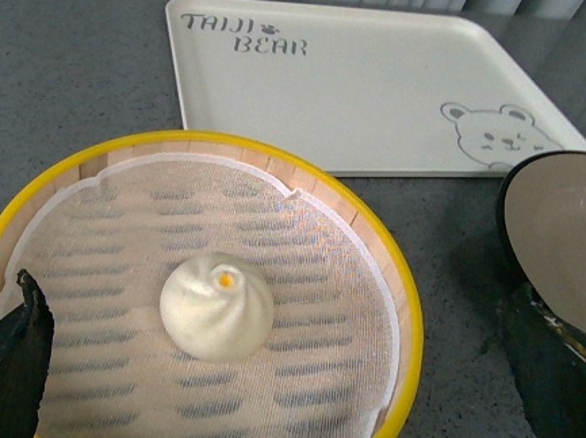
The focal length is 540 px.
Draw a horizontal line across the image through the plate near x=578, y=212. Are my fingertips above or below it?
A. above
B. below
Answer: B
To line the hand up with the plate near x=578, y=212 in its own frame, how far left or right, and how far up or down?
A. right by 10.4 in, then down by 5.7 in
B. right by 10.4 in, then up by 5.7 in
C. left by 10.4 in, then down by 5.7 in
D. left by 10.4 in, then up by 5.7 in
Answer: A
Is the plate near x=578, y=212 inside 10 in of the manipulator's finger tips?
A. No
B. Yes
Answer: A
